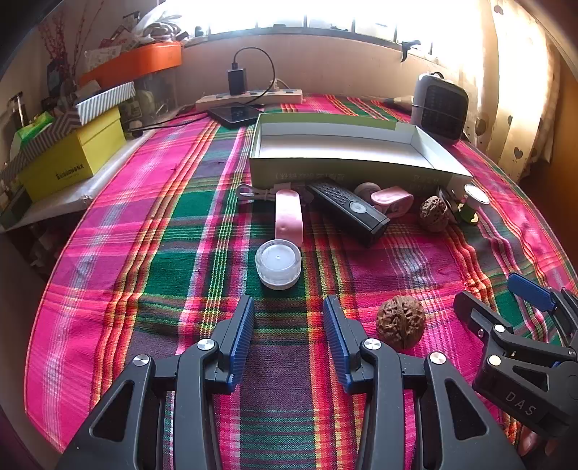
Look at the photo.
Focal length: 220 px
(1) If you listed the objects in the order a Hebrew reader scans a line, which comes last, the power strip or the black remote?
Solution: the power strip
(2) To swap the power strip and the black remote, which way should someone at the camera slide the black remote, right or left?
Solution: left
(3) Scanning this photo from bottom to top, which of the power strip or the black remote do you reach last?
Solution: the power strip
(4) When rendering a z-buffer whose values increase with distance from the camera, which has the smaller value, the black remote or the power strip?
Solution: the black remote
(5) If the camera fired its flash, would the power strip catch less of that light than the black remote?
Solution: yes
